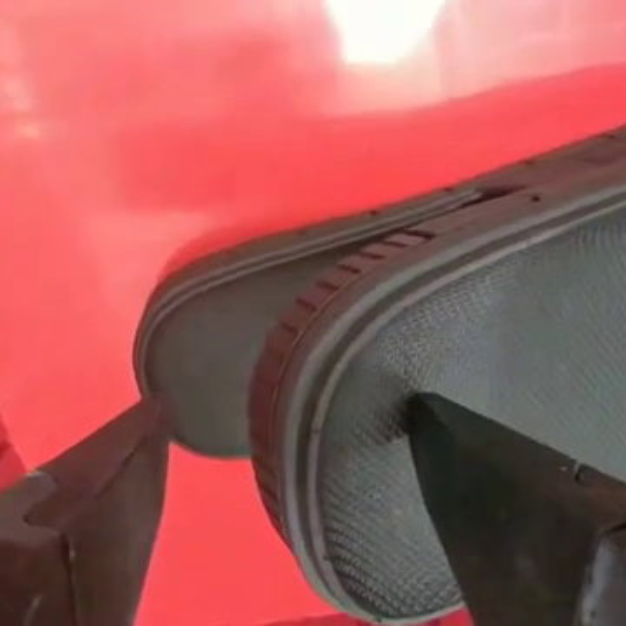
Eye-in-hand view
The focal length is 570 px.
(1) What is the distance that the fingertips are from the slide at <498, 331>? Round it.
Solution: 5 cm
